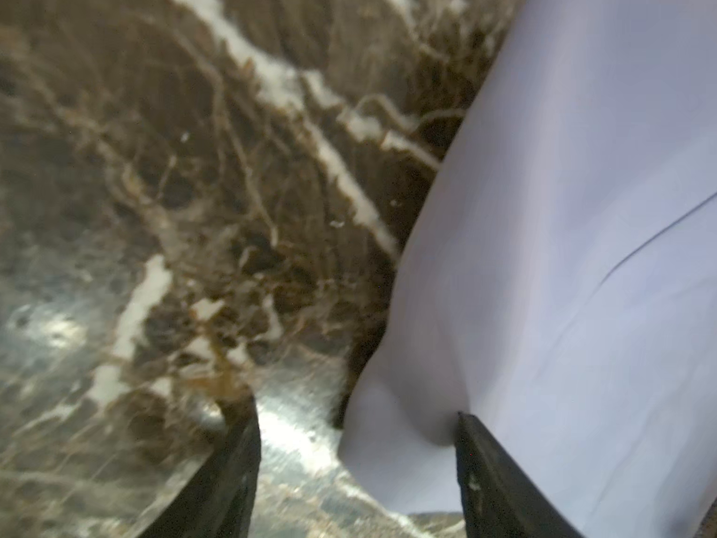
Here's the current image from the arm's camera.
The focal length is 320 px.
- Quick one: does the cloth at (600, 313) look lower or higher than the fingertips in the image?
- higher
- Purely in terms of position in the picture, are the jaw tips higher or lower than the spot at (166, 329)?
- lower
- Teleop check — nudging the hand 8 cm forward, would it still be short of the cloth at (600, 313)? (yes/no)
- no
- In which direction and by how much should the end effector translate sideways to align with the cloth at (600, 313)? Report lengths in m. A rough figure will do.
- right 0.09 m
